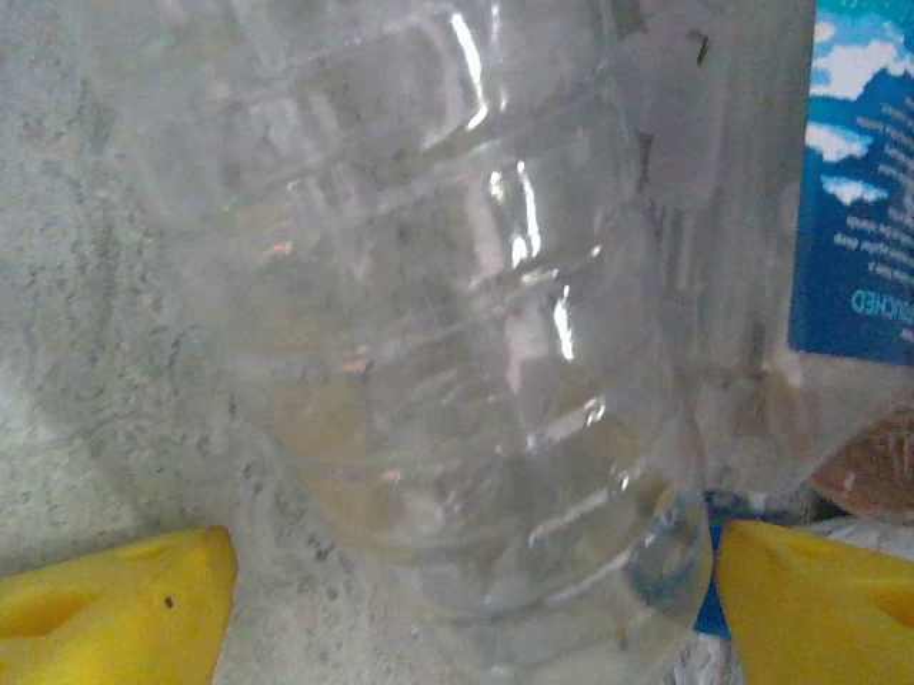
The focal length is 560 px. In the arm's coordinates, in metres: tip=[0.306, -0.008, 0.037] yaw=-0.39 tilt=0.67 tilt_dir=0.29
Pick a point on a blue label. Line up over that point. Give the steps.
Blue label: at (851, 310)
Spot straight below the gripper: (428, 524)
Gap right in the picture ≈ 0.050 m
Gap up in the picture ≈ 0.040 m
Picture right, in the arm's axes = (cos(yaw), sin(yaw)) = (cos(-0.39), sin(-0.39)) = (0.925, -0.380)
Picture up, in the arm's axes = (-sin(yaw), cos(yaw)) = (0.380, 0.925)
Move = gap right * picture right + gap up * picture up = 0.050 * (0.925, -0.380) + 0.040 * (0.380, 0.925) = (0.061, 0.018) m
Target = tip + move = (0.306, -0.008) + (0.061, 0.018) = (0.367, 0.010) m
Distance to move = sqrt(0.061^2 + 0.018^2) = 0.064 m
Already lined up (within 0.02 m)? 0.064 >= 0.02, so no
